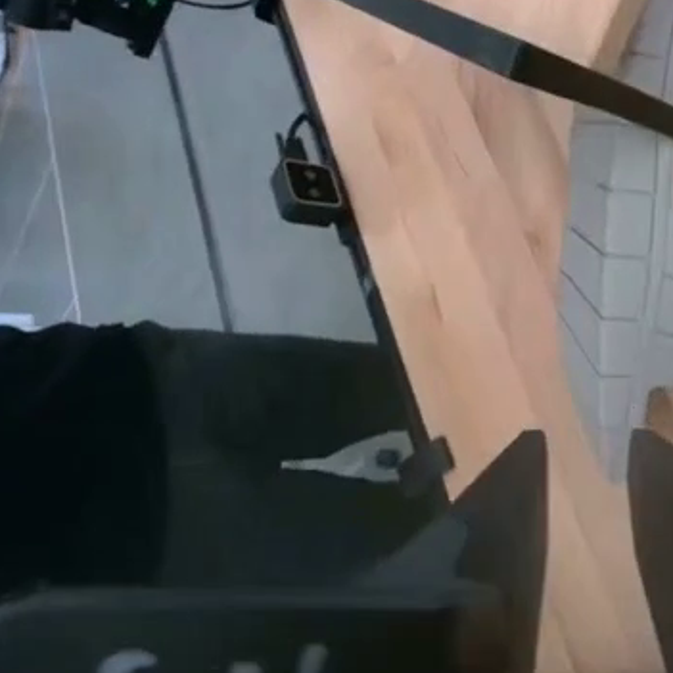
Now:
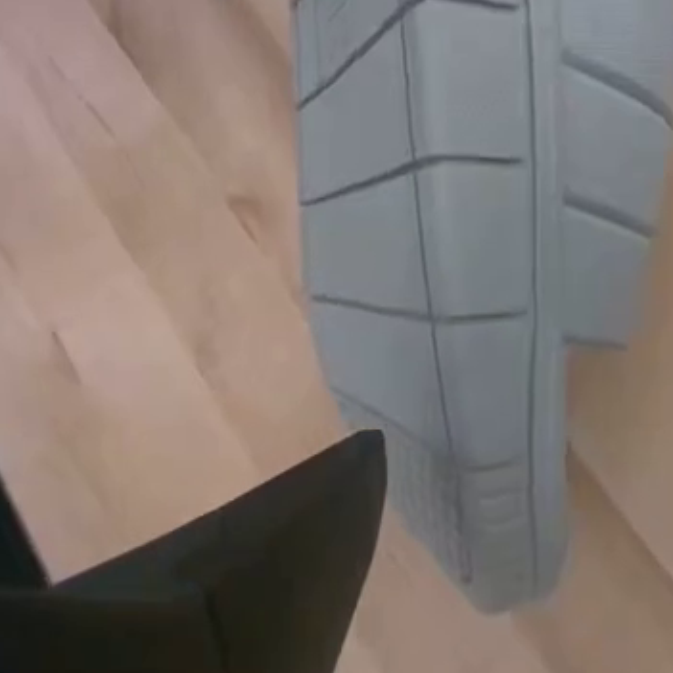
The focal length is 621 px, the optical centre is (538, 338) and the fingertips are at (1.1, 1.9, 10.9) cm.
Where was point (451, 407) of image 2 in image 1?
[604, 404]
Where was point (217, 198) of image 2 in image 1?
[518, 230]
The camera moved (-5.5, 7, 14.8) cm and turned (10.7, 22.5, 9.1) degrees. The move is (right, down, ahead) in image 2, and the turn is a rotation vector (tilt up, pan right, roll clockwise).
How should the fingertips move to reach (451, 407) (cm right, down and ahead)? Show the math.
In image 1: (604, 404)
Lens distortion: small
Without the rotation = (604, 404) rotated by (-10.7, -22.5, -9.1) degrees = (373, 539)
Shift in y = 539 - 407 = 132 px
Pixels from centre = 539 - 338 = 201 px
Depth = (focal length · move down - pixels from centre · move ahead) / shift = (621 · 7 - 201 · 14.8) / 132 = (4347 - 2974.8) / 132 = 1372.2 / 132 = 10.4 cm
Right of the camera = (x - centre x) · depth / focal length = (451 - 538) · 10.4 / 621 = -1.5 cm
Down from the camera = (y - centre y) · depth / focal length = (407 - 338) · 10.4 / 621 = 1.2 cm
Offset = (right, down, depth) - fingertips = (-1.5, 1.2, 10.4) - (1.1, 1.9, 10.9) = (-2.6, -0.7, -0.5) cm
Is that point where the fingertips would close? maybe
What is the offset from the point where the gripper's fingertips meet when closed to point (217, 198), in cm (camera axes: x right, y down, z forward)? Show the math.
In image 1: (518, 230)
Lens distortion: small
Without the rotation = (518, 230) rotated by (-10.7, -22.5, -9.1) degrees = (250, 369)
Shift in y = 369 - 198 = 171 px
Pixels from centre = 369 - 338 = 31 px
Depth = (focal length · move down - pixels from centre · move ahead) / shift = (621 · 7 - 31 · 14.8) / 171 = (4347 - 458.8) / 171 = 3888.2 / 171 = 22.7 cm
Right of the camera = (x - centre x) · depth / focal length = (217 - 538) · 22.7 / 621 = -11.7 cm
Down from the camera = (y - centre y) · depth / focal length = (198 - 338) · 22.7 / 621 = -5.1 cm
Offset = (right, down, depth) - fingertips = (-11.7, -5.1, 22.7) - (1.1, 1.9, 10.9) = (-12.8, -7.0, 11.8) cm
Is that point where the fingertips would close? no
